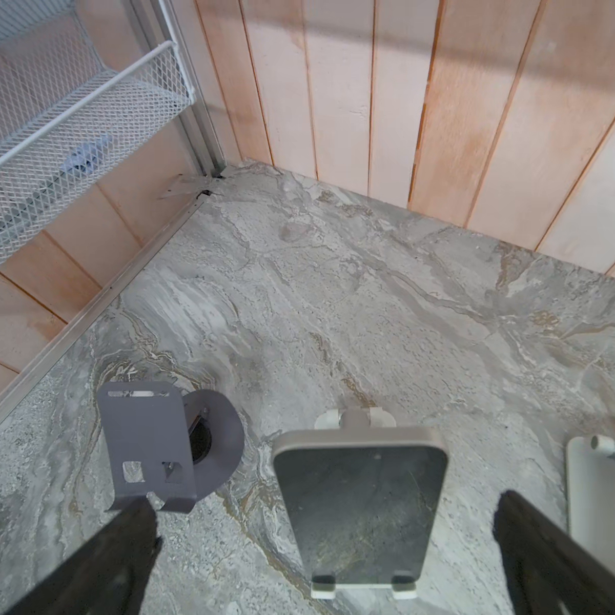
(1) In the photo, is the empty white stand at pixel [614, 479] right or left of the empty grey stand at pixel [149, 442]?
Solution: Right.
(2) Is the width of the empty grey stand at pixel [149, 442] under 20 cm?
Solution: Yep.
